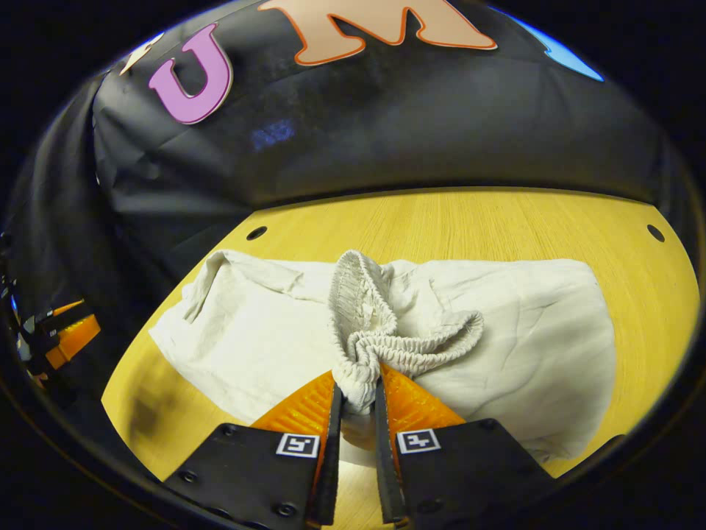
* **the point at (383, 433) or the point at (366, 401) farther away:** the point at (366, 401)
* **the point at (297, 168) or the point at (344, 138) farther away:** the point at (297, 168)
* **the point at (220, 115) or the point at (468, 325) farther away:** the point at (220, 115)
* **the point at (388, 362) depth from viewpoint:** 128 millimeters
